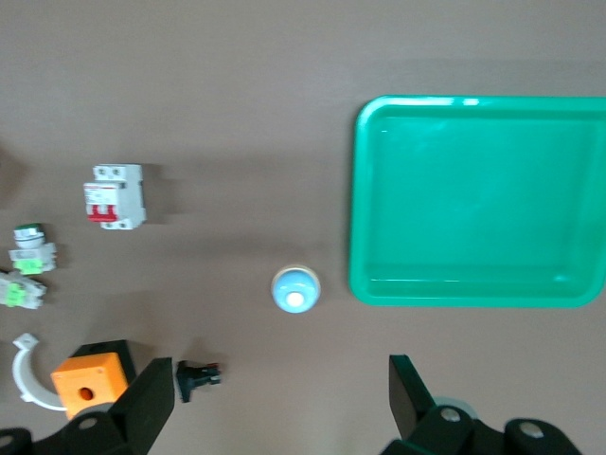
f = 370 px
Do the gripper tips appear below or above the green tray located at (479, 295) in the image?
below
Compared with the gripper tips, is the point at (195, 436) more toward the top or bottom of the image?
bottom
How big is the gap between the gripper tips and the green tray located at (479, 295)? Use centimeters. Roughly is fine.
41 cm
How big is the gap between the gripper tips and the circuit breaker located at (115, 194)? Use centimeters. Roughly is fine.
34 cm
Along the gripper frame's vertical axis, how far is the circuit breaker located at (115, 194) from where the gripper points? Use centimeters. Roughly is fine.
up 7 cm
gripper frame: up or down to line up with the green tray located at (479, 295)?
down
